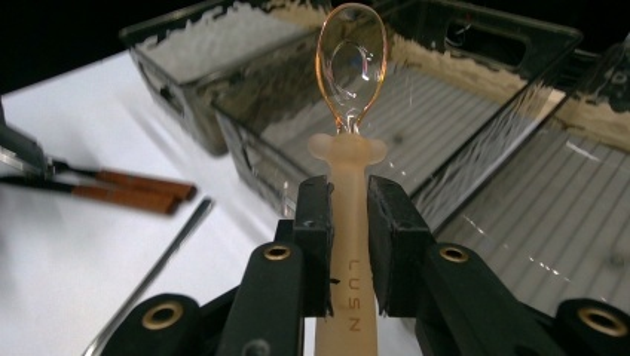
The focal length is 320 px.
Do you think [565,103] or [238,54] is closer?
[565,103]

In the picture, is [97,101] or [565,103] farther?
[97,101]

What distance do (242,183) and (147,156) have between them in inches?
4.31

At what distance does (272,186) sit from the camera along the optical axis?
0.742ft

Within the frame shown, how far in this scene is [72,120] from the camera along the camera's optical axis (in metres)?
0.36

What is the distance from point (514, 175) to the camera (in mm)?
254

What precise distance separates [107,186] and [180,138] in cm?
7.9

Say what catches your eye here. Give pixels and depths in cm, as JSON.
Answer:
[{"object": "translucent plastic spoon", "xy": [351, 134], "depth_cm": 9.8}]

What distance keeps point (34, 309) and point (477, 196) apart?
0.32 metres

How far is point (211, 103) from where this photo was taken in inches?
8.86

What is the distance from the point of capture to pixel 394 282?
7.2 centimetres

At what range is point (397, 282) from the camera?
0.235 ft

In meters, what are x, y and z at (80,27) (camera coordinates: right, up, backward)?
(-0.350, 0.226, -0.480)

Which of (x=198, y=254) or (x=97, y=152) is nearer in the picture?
(x=198, y=254)

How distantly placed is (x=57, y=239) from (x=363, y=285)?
0.909 feet

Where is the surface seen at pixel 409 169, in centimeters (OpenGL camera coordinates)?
(7.9, 0.7, -27.0)

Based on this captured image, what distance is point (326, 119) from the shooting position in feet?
1.06

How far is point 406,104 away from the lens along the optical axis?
13.06 inches
